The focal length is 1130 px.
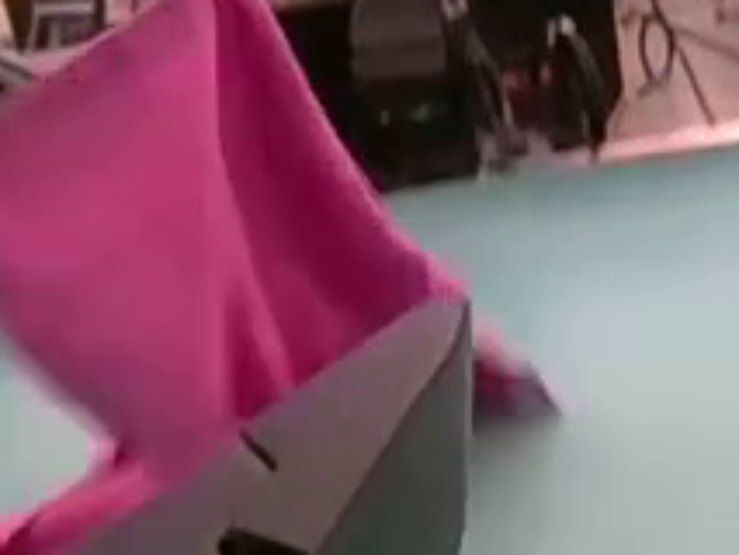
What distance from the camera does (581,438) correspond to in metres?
0.490

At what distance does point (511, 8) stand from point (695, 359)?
40.28 inches

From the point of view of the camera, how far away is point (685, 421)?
0.487 meters

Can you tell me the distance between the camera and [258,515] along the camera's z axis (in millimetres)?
68

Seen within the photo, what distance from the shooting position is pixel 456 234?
76.1 centimetres

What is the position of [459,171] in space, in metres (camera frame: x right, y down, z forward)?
(0.067, -0.078, 0.820)

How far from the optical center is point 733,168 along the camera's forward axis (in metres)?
0.795

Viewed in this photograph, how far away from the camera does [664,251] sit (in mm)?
669

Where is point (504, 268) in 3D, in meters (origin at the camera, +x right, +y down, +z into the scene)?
(0.084, -0.006, 0.692)

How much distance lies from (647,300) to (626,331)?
40 millimetres

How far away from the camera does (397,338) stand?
95 millimetres

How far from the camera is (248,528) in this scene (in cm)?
6.7

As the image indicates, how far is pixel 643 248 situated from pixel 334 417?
62.5 cm

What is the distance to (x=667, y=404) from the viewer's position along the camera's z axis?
0.503 meters

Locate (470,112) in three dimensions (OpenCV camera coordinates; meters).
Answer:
(0.071, -0.115, 0.782)

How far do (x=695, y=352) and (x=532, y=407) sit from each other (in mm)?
89
